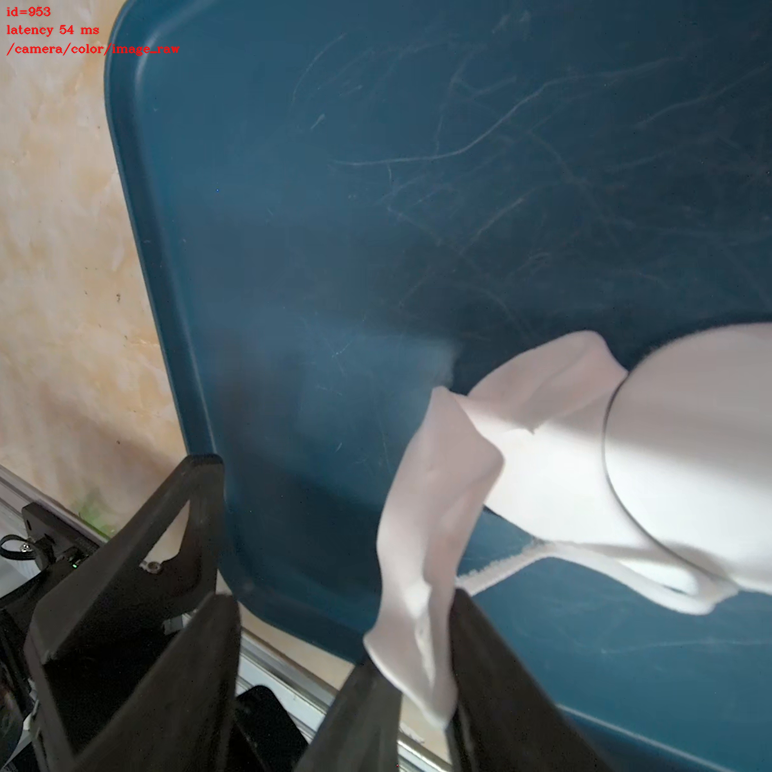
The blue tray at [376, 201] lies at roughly 0.142 meters from the camera.
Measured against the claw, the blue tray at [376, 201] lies right.
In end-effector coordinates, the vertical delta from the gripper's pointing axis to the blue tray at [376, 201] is 0.073 meters up.
